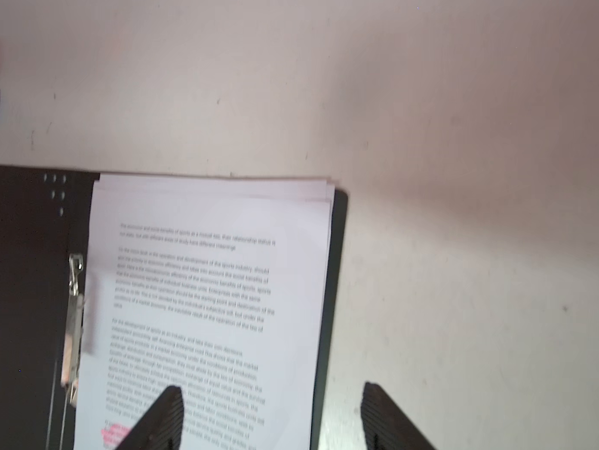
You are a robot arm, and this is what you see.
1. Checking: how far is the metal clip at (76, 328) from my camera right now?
9.5 inches
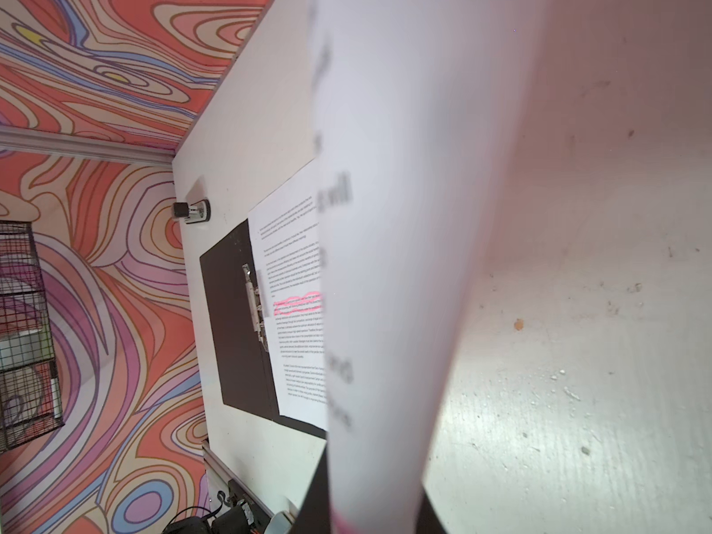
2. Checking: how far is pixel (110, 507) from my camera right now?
27.3 inches
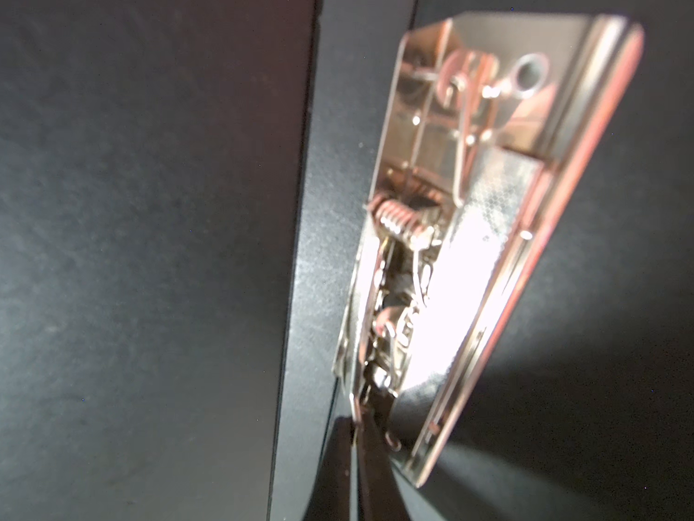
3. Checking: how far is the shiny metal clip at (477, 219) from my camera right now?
2.4 inches
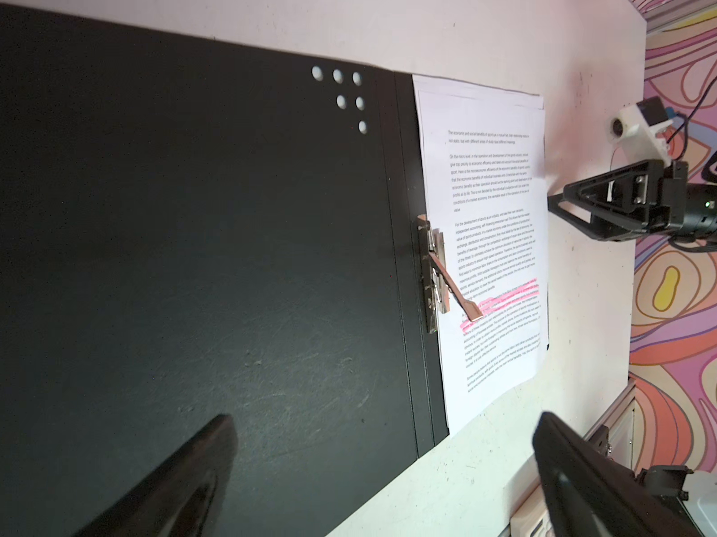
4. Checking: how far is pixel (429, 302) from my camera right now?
10.4 inches
